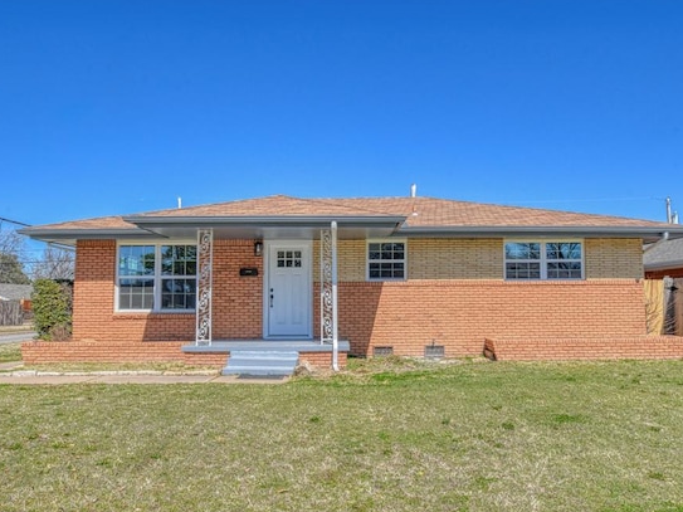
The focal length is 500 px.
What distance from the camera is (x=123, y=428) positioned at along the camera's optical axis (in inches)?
210

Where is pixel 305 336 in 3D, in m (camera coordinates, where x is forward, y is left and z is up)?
(11.89, 0.87, -1.92)

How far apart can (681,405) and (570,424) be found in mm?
2084

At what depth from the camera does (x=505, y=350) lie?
11.0 metres

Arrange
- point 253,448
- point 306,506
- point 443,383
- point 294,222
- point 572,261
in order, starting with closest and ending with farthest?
1. point 306,506
2. point 253,448
3. point 443,383
4. point 294,222
5. point 572,261

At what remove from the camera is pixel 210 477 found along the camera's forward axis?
391 centimetres

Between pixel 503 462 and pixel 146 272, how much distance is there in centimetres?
1011

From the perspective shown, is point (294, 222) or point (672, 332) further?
point (672, 332)

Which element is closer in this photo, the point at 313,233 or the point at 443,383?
the point at 443,383

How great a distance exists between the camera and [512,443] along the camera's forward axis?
15.7 ft

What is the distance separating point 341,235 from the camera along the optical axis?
1154cm

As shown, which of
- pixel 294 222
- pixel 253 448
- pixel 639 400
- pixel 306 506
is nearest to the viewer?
pixel 306 506

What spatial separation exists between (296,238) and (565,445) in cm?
812

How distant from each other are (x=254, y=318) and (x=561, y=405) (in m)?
7.38

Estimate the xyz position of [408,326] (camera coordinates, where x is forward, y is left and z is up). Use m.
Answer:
(11.91, -1.60, -1.69)

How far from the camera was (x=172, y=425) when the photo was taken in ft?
17.9

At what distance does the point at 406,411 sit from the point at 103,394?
4417mm

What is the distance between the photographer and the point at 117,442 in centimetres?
484

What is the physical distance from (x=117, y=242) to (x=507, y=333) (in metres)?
9.68

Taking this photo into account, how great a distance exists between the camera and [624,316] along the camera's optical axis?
11.9 metres

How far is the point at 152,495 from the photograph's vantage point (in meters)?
3.57

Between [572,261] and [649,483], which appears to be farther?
[572,261]

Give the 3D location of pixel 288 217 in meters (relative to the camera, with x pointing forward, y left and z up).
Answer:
(9.70, 1.02, 0.76)
